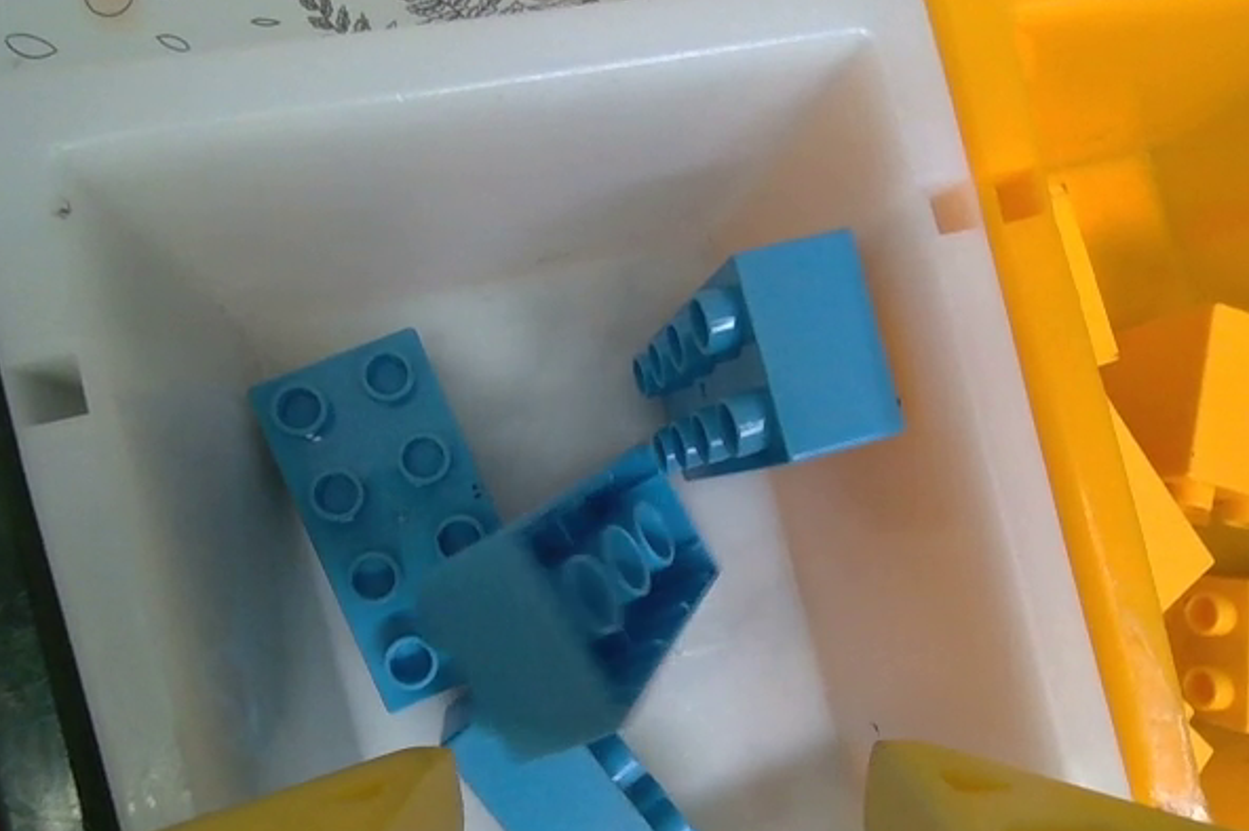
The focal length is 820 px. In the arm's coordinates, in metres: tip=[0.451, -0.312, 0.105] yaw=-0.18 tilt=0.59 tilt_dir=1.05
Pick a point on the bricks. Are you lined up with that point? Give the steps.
Bricks: at (370, 511)
Going straight down, the gripper lands at: (632, 744)
Offset right in the picture ≈ -0.040 m
Offset up in the picture ≈ 0.035 m
Picture right, in the arm's axes = (cos(yaw), sin(yaw)) = (cos(-0.18), sin(-0.18)) = (0.984, -0.179)
Picture up, in the arm's axes = (-sin(yaw), cos(yaw)) = (0.179, 0.984)
Move = offset right · picture right + offset up · picture up = -0.040 · (0.984, -0.179) + 0.035 · (0.179, 0.984) = (-0.033, 0.042) m
Goal = tip + move = (0.451, -0.312) + (-0.033, 0.042) = (0.418, -0.270) m
Distance to move = √((-0.033)² + 0.042²) = 0.053 m
Lined up (within 0.02 m)? 0.053 ≥ 0.02, so no
